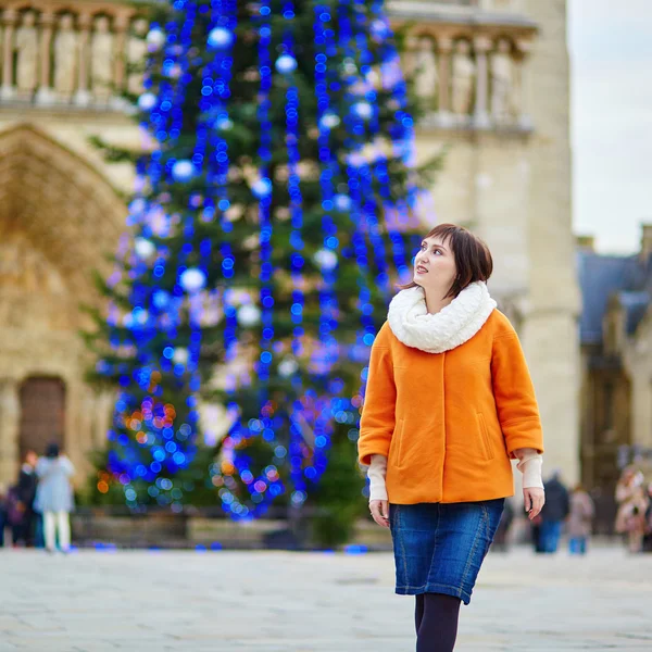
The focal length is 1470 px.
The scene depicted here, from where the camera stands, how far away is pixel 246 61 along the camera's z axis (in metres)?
18.4

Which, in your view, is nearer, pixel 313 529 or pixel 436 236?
pixel 436 236

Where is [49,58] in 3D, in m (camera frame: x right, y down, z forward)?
(-4.71, -4.56, 24.95)

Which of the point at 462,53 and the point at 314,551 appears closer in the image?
the point at 314,551

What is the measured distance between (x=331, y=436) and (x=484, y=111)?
34.0 feet

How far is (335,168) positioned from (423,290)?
541 inches

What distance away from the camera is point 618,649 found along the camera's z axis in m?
5.91

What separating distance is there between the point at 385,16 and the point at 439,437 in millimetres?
15303

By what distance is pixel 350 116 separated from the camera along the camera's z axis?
1775 centimetres

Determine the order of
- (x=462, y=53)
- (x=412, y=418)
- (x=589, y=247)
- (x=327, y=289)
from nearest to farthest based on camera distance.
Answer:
(x=412, y=418), (x=327, y=289), (x=462, y=53), (x=589, y=247)

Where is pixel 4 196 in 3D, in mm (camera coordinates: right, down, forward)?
(-5782, -2338, 26391)

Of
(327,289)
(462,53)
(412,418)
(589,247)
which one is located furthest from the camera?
(589,247)

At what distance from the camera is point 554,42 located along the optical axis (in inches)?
1114

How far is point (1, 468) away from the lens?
27797 mm

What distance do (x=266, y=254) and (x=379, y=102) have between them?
277 cm

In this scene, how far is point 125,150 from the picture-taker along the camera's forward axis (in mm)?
18156

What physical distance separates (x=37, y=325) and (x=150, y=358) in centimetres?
1111

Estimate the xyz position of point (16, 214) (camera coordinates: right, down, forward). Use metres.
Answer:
(-5.72, -2.06, 27.11)

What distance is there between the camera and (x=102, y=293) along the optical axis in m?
17.9

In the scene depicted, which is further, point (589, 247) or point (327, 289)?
point (589, 247)

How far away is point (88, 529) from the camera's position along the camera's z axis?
727 inches

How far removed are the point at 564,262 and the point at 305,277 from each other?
10.7m

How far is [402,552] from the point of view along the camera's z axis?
4.07 meters
